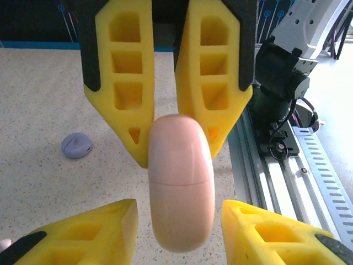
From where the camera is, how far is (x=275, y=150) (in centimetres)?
37.2

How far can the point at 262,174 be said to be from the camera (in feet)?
1.143

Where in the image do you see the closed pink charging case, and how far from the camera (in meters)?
[180,182], 0.063 meters

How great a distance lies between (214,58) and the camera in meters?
0.082

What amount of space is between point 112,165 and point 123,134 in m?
0.298

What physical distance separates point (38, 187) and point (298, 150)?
0.435 meters

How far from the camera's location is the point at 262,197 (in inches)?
12.74

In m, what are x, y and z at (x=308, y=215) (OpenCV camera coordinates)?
(0.188, 0.119, 0.303)

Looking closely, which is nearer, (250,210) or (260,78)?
(250,210)

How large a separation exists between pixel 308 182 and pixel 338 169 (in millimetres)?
68

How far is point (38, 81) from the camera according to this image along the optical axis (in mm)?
513

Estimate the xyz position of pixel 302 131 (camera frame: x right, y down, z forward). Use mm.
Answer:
(243, -1, 410)

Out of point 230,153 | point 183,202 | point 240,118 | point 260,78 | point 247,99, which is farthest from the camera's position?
point 240,118

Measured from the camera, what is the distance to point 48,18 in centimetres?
61.7

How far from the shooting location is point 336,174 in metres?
0.347

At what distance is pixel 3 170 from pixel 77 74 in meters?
0.280

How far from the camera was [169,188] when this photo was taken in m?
0.063

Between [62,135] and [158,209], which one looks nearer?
[158,209]
